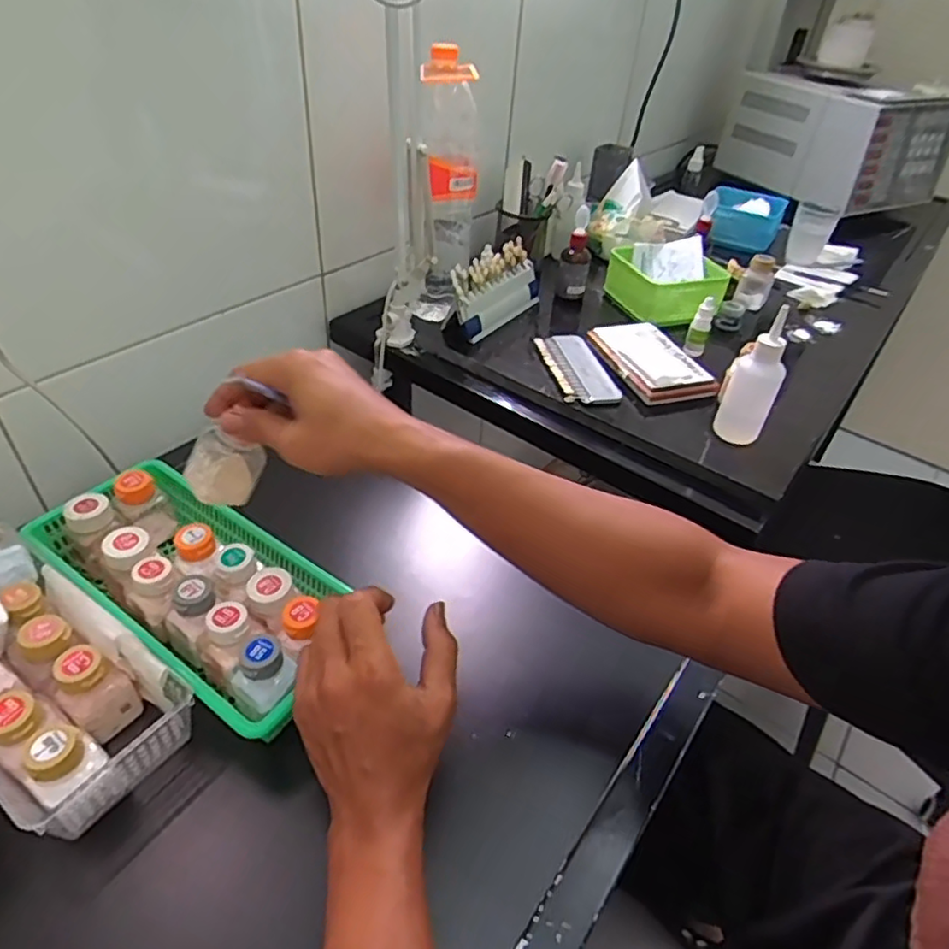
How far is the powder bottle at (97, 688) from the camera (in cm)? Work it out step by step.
Edges: (61, 653), (126, 727)
Actual size ≈ 6.9 cm
Apparent size = √((126 - 61)² + (727 - 653)²) = 98 px
Focal length ≈ 630 px
Depth = focal length × actual size / apparent size = 630 × 6.9 / 98 = 44.4 cm
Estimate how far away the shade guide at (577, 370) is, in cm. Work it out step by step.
Edges: (534, 339), (619, 402)
Actual size ≈ 12.8 cm
Apparent size = √((619 - 534)² + (402 - 339)²) = 106 px
Depth = focal length × actual size / apparent size = 630 × 12.8 / 106 = 76.1 cm
